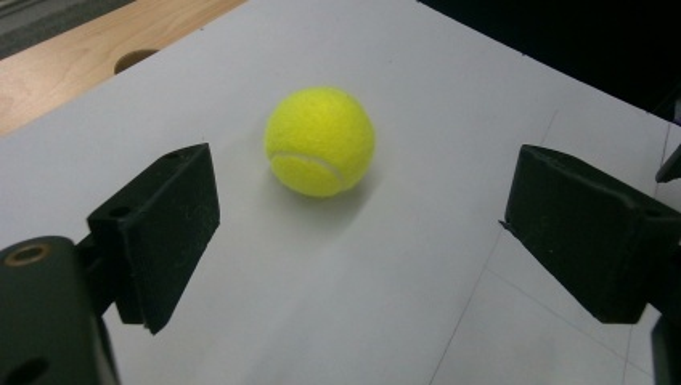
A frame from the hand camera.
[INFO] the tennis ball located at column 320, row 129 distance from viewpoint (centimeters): 18
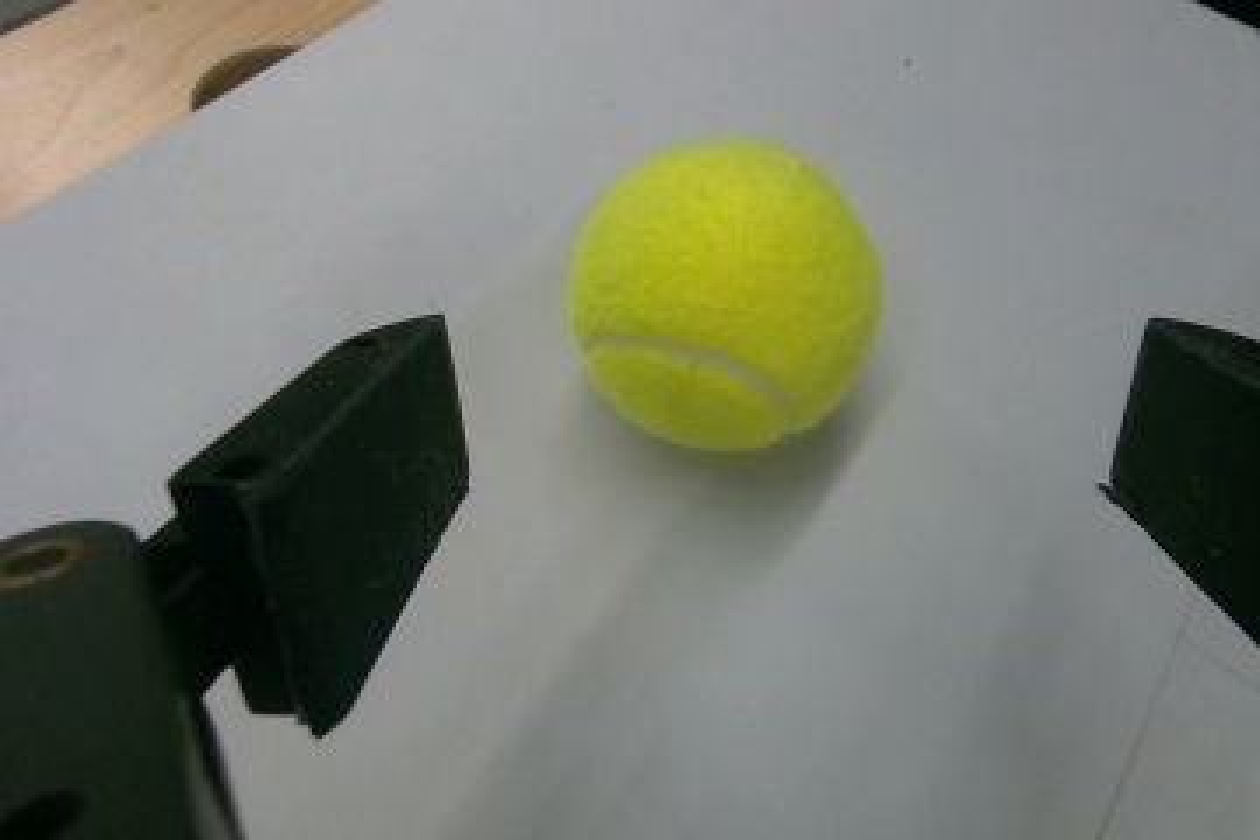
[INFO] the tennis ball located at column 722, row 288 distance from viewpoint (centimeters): 14
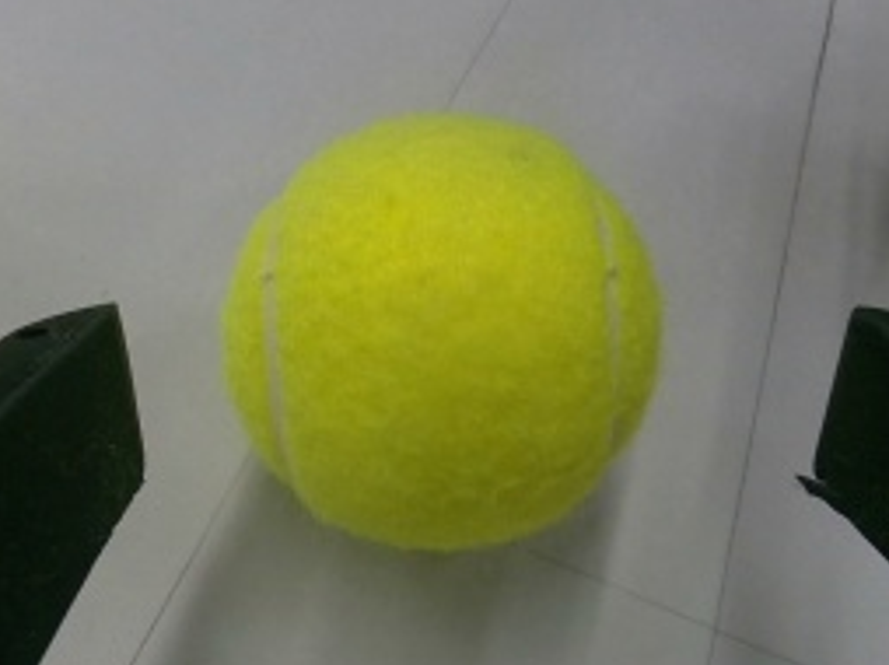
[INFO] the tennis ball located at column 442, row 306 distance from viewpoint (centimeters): 9
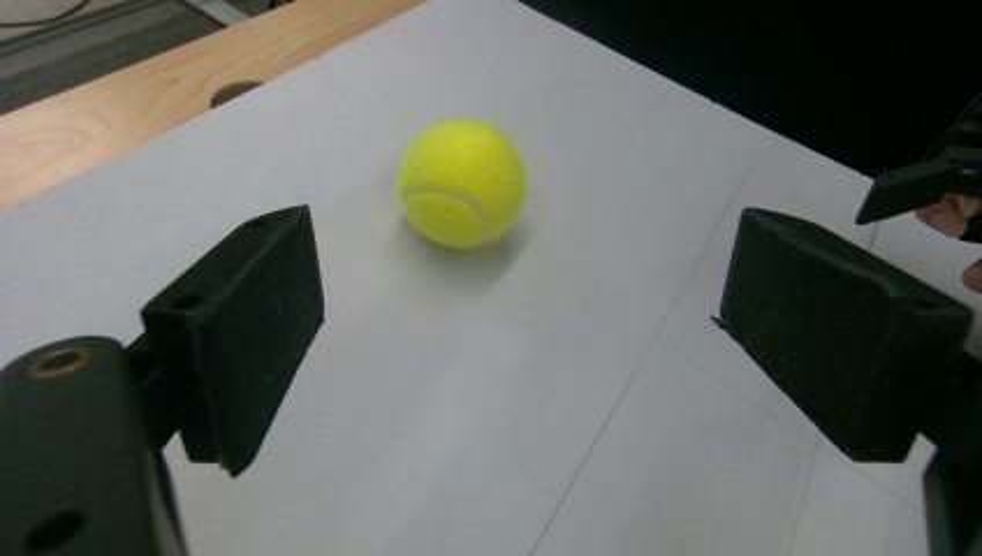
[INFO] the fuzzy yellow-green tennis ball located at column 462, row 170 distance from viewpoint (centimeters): 23
